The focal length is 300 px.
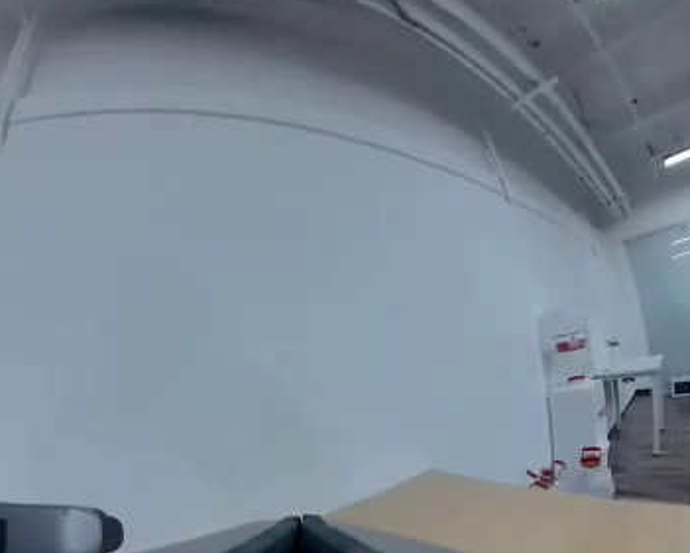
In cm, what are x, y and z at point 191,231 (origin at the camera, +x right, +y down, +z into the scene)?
(-40.0, -13.7, 75.1)

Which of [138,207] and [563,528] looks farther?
[138,207]

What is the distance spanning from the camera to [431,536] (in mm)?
476

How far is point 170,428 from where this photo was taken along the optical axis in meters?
0.54

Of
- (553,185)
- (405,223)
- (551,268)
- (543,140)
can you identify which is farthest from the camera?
(543,140)

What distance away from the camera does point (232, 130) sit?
953mm

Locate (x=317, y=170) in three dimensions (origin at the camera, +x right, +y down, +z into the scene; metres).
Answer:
(-0.091, -0.378, 1.078)

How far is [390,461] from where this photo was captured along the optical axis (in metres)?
0.81

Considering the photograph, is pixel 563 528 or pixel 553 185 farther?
pixel 553 185

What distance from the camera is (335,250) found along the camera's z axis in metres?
0.98

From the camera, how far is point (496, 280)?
149.8 centimetres

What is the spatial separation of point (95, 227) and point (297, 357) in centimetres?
63.4

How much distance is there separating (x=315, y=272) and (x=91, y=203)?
650 millimetres

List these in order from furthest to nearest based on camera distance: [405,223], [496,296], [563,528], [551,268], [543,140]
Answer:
1. [543,140]
2. [551,268]
3. [496,296]
4. [405,223]
5. [563,528]

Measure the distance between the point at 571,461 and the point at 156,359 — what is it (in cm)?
201.2

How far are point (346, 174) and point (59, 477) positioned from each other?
4.160 ft

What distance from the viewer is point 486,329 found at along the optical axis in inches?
51.64

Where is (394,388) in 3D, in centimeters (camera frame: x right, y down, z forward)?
(16.7, 35.6, 91.6)

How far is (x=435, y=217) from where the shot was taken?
136.2cm

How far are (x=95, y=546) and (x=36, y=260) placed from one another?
74.7 centimetres

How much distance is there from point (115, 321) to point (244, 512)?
0.57 meters

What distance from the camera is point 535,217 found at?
217.2 cm
